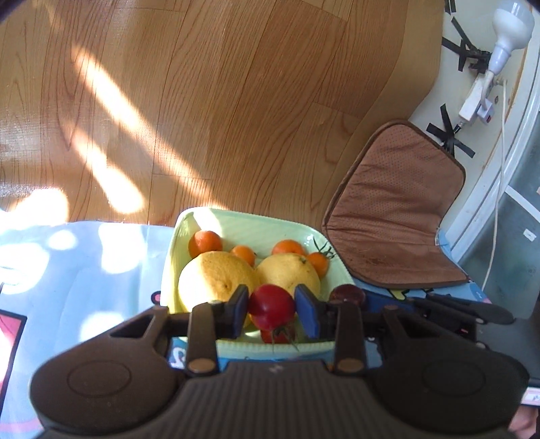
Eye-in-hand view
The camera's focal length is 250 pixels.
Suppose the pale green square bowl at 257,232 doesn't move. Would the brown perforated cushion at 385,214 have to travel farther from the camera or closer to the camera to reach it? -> closer
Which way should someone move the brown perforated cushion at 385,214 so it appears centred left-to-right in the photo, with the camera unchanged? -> left
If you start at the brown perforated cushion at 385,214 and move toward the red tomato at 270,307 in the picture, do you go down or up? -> down
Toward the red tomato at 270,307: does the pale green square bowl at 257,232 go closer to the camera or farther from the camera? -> closer
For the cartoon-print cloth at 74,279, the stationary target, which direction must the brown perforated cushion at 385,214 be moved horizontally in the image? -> left
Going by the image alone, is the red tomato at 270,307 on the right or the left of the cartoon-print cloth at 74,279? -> right
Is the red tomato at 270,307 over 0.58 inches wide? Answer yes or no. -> yes
